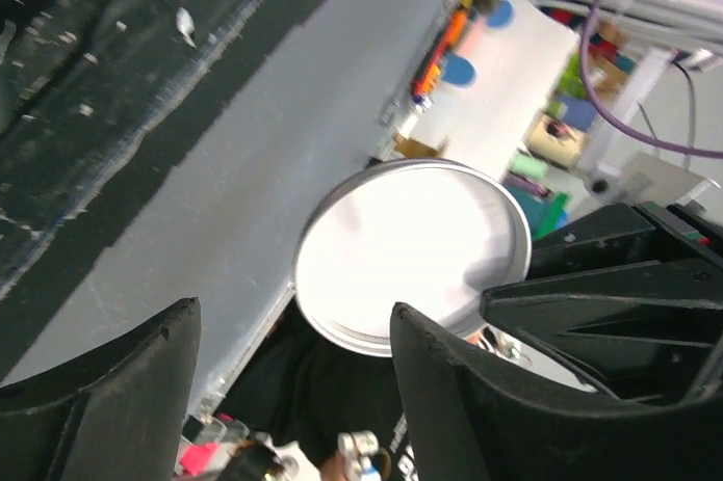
the lid at pixel (416, 239) left or right of hand	right
the lid at pixel (416, 239) ahead of fingertips along the tool axis (centimeters)	2.8
